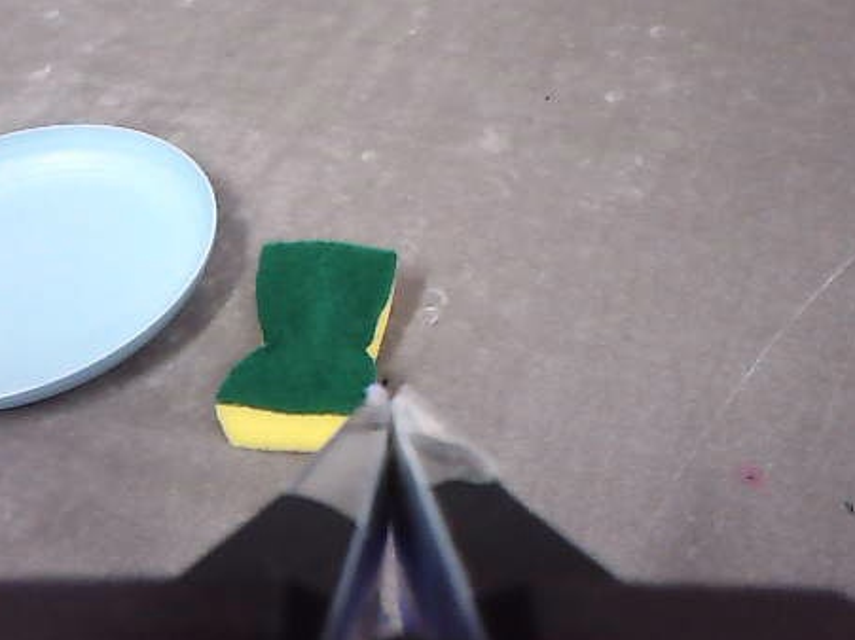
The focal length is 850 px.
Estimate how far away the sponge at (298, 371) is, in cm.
40.1
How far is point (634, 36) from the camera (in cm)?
58.4
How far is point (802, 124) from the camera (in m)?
0.51
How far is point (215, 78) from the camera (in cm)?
58.1
